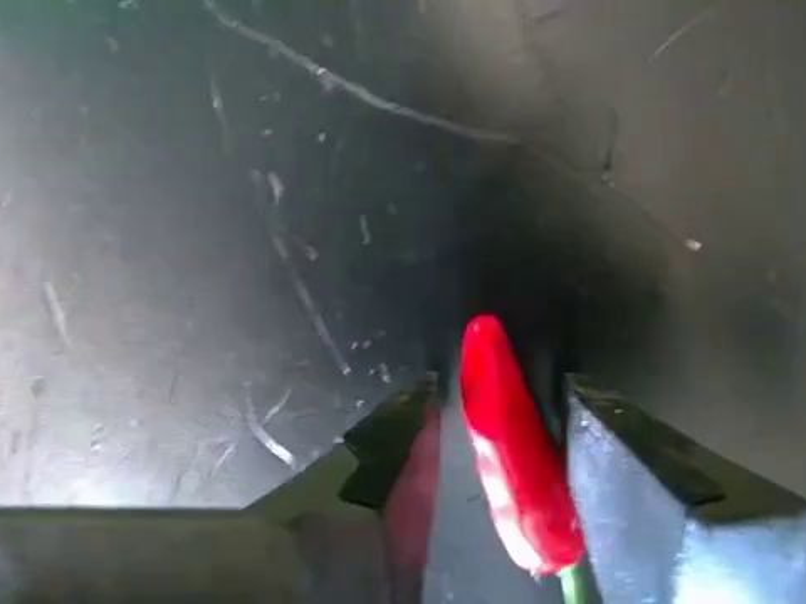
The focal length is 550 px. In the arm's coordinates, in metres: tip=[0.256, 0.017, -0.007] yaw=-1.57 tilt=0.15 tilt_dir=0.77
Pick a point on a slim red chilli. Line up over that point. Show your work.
Slim red chilli: at (511, 448)
Going straight down, the gripper lands at: (507, 401)
Offset right in the image ≈ 0.002 m
Offset up in the image ≈ -0.002 m
Image right, in the arm's axes = (cos(yaw), sin(yaw)) = (cos(-1.57), sin(-1.57)) = (0.001, -1.000)
Image up, in the arm's axes = (-sin(yaw), cos(yaw)) = (1.000, 0.001)
Move = offset right · image right + offset up · image up = 0.002 · (0.001, -1.000) + (-0.002) · (1.000, 0.001) = (-0.002, -0.002) m
Target = tip + move = (0.256, 0.017) + (-0.002, -0.002) = (0.254, 0.015) m
Length of the move = √((-0.002)² + (-0.002)²) = 0.003 m
Already lined up (within 0.02 m)? 0.003 < 0.02, so yes
